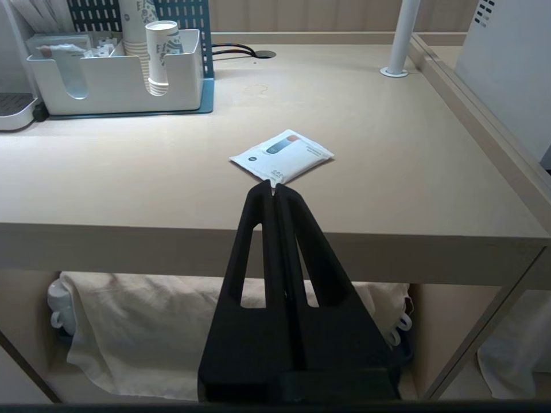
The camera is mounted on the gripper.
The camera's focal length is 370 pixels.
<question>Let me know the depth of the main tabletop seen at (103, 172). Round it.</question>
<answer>52 centimeters</answer>
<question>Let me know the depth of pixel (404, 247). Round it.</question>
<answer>47 centimeters</answer>
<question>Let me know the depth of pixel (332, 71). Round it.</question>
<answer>82 centimeters</answer>
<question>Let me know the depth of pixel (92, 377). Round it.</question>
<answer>77 centimeters</answer>
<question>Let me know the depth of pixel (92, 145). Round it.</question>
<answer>57 centimeters</answer>
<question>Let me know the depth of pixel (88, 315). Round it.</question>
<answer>75 centimeters</answer>
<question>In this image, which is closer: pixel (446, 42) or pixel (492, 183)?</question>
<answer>pixel (492, 183)</answer>
